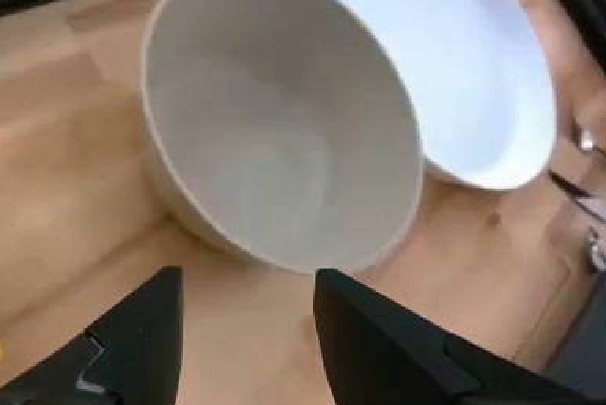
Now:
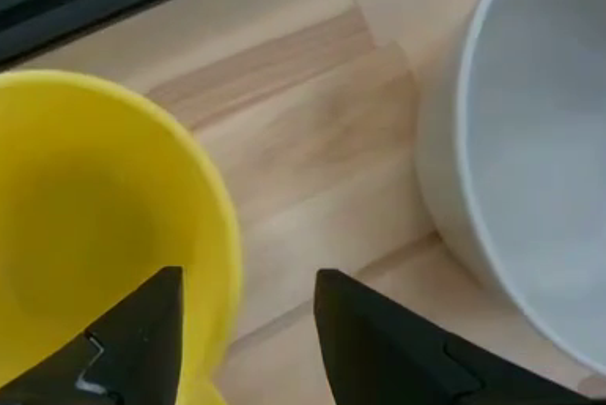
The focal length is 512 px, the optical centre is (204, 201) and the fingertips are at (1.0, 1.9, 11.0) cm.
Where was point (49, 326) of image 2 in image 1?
out of view
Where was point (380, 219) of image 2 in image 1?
[121, 210]
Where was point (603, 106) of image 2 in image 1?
[271, 119]
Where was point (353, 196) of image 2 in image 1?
[96, 194]
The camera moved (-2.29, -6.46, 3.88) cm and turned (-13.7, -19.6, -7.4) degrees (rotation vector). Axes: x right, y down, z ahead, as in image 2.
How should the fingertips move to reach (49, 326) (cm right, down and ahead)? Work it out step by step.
Match in image 1: out of view, so can't triangulate
Estimated depth ≈ 18.6 cm
Right of the camera = (x - centre x) * depth / focal length = (49 - 204) * 18.6 / 512 = -5.6 cm
Down from the camera = (y - centre y) * depth / focal length = (326 - 201) * 18.6 / 512 = 4.5 cm
Offset = (right, down, depth) - fingertips = (-5.6, 4.5, 18.6) - (1.0, 1.9, 11.0) = (-6.6, 2.6, 7.6) cm
Between the fingers? no
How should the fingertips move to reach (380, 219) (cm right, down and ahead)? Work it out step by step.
Match in image 1: (121, 210)
Lens distortion: small
Without the rotation = (121, 210) rotated by (13.7, 19.6, 7.4) degrees = (306, 85)
Shift in y = 85 - 219 = -134 px
Pixels from centre = 85 - 201 = -116 px
Depth = (focal length * move down - pixels from centre * move ahead) / shift = (512 * (-6.46) - (-116) * 3.88) / (-134) = (-3307.52 - (-450.08)) / (-134) = -2857.44 / (-134) = 21.3 cm
Right of the camera = (x - centre x) * depth / focal length = (380 - 204) * 21.3 / 512 = 7.3 cm
Down from the camera = (y - centre y) * depth / focal length = (219 - 201) * 21.3 / 512 = 0.7 cm
Offset = (right, down, depth) - fingertips = (7.3, 0.7, 21.3) - (1.0, 1.9, 11.0) = (6.3, -1.2, 10.3) cm
Between the fingers? no
